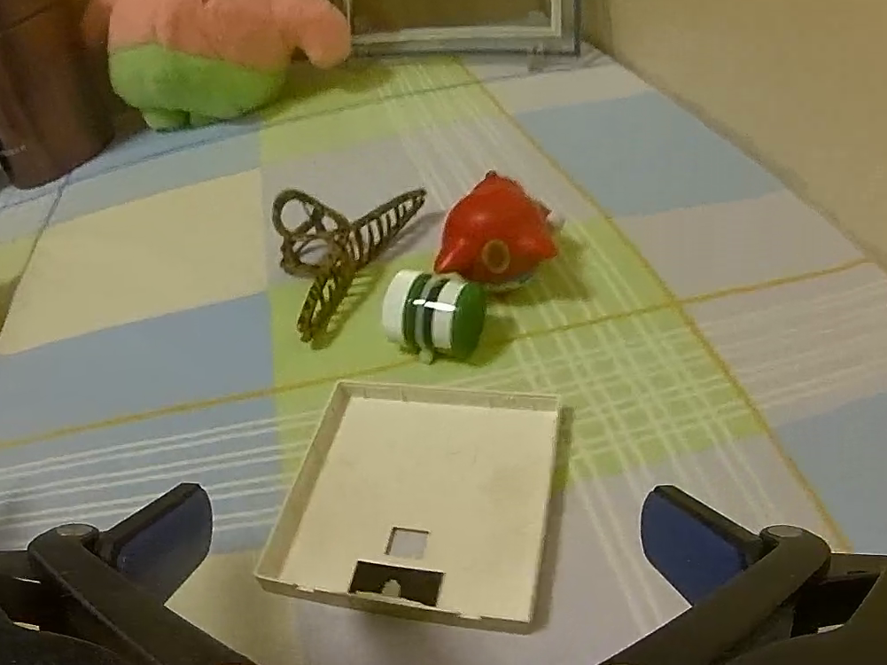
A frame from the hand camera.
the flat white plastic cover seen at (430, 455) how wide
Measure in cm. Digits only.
9.0

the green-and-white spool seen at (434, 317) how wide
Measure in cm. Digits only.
4.0

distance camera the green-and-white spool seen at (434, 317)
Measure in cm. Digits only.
25.4

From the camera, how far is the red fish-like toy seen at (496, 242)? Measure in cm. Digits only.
26.8

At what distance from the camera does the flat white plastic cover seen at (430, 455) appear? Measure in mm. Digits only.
234

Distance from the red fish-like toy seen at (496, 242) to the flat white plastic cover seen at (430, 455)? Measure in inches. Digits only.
3.6

